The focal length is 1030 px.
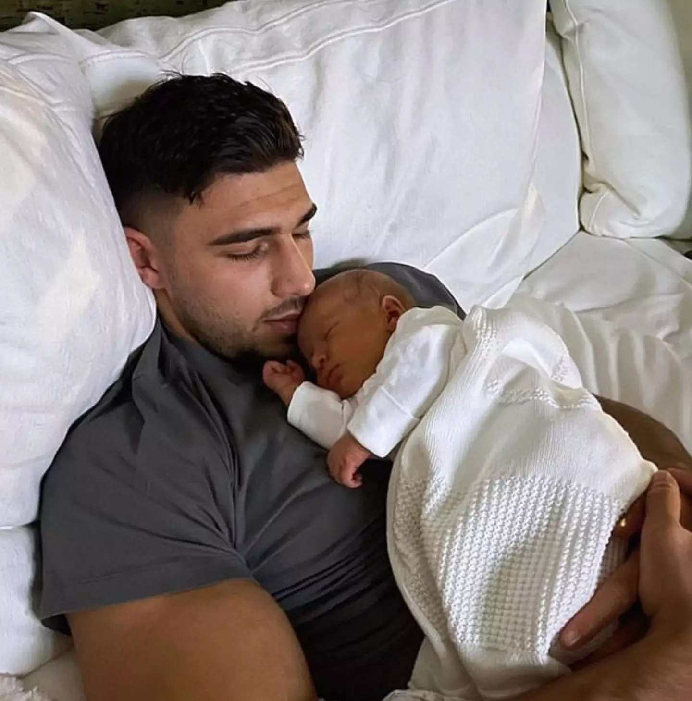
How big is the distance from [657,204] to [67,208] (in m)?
1.20

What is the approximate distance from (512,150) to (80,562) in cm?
96

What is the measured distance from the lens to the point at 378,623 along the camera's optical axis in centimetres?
109

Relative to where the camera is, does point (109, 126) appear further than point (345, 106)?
No

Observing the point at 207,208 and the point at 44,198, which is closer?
the point at 44,198

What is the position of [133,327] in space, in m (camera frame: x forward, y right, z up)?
(1.08, -0.22, 0.02)

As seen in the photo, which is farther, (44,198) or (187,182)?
(187,182)

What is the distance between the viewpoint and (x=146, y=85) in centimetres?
121

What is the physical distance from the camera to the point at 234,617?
960 mm

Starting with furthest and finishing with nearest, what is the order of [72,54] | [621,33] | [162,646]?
[621,33] → [72,54] → [162,646]

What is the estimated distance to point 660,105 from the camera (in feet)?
6.01

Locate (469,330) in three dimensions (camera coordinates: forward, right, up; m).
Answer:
(1.08, 0.13, 0.02)

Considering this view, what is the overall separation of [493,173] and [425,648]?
2.62 ft

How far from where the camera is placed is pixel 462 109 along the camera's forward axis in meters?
1.52

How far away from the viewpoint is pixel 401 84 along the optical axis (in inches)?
57.1

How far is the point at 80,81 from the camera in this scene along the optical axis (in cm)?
113

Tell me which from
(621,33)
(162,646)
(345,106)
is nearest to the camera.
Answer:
(162,646)

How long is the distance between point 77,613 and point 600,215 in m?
1.23

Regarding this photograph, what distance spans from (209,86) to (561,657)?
74 cm

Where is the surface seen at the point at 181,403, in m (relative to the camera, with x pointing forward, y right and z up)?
(1.10, -0.18, -0.06)

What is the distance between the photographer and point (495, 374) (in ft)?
3.49

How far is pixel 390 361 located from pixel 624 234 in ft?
3.05

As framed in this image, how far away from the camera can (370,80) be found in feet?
4.67
